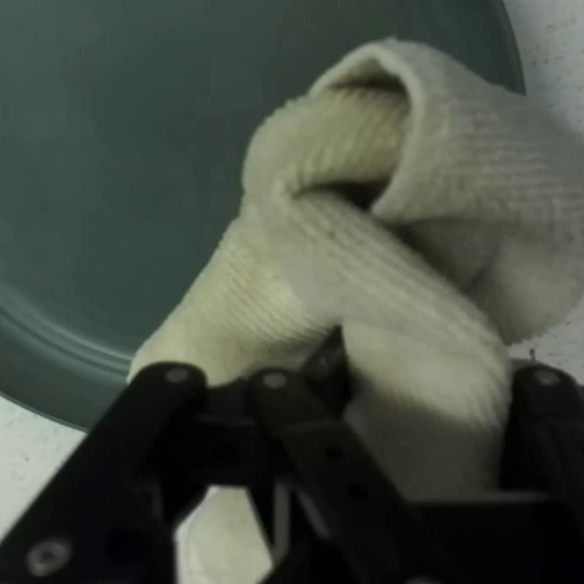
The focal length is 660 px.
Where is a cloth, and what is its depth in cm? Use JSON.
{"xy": [427, 228], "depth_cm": 13.4}
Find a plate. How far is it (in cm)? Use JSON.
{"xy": [40, 78], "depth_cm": 24.3}
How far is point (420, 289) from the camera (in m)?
0.12
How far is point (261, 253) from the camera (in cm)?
14.4
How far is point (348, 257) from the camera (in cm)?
12.5
